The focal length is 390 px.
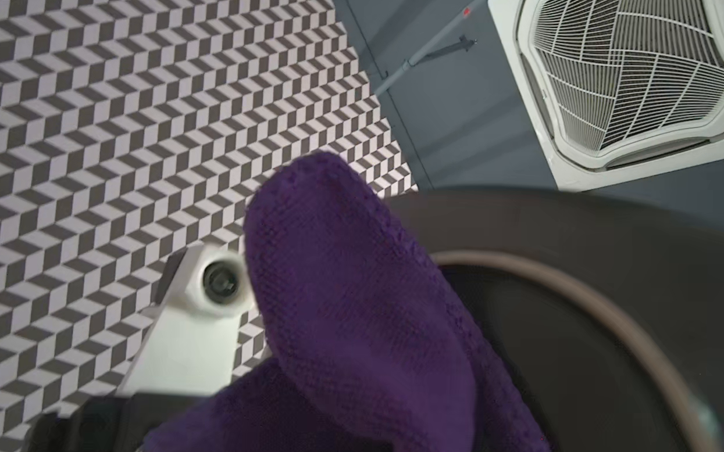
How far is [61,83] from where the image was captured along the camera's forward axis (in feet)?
1.733

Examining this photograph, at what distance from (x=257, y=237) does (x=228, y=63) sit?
2.036 feet

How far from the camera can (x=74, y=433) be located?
0.158 metres

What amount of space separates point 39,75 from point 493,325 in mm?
645

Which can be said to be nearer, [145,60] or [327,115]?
[145,60]

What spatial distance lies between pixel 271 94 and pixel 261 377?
24.35 inches

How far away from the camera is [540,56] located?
1.108 meters

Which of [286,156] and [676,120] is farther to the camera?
[676,120]

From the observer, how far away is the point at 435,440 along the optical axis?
77 millimetres

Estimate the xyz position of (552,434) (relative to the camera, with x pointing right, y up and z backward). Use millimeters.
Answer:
(45, -46, -92)

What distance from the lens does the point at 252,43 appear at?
0.645m

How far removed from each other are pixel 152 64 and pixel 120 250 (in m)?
0.253

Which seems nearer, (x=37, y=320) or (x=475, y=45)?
(x=37, y=320)

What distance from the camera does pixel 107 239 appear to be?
0.543 metres

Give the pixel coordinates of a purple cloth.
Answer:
[357, 368]

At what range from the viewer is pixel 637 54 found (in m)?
0.941

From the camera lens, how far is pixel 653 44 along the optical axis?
2.985 ft

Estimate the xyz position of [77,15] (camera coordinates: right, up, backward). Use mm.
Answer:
(-381, 266, -539)
